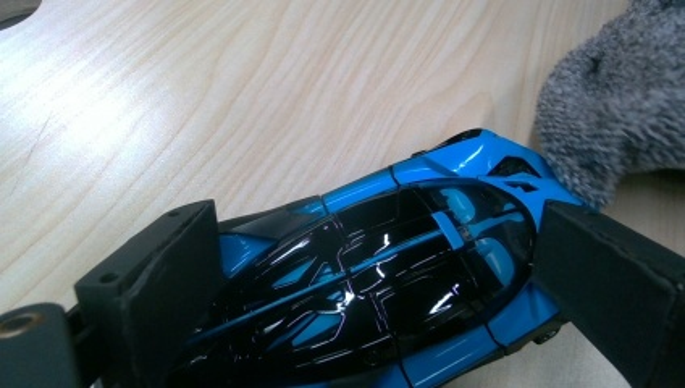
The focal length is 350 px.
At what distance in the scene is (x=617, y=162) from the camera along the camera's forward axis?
11.0 centimetres

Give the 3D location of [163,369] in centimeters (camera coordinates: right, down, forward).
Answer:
(-3.2, 3.2, 6.3)

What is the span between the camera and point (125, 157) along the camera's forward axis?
14.9cm

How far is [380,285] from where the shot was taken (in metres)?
0.09

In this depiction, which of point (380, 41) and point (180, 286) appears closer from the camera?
point (180, 286)

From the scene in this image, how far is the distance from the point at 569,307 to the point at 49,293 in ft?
0.52

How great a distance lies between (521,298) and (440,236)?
0.03 metres

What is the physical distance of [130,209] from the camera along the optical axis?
0.447 feet

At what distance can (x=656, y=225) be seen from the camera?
133mm

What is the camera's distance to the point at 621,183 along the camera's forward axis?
14.2 centimetres

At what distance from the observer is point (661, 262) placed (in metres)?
0.06

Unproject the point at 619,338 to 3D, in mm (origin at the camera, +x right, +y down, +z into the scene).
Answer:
(52, 27, 66)

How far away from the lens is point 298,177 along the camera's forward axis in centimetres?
14.4

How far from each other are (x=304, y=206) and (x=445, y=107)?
9.1 centimetres

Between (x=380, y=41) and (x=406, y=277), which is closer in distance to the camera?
(x=406, y=277)

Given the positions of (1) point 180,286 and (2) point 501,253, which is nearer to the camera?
(1) point 180,286

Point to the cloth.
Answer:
(621, 104)
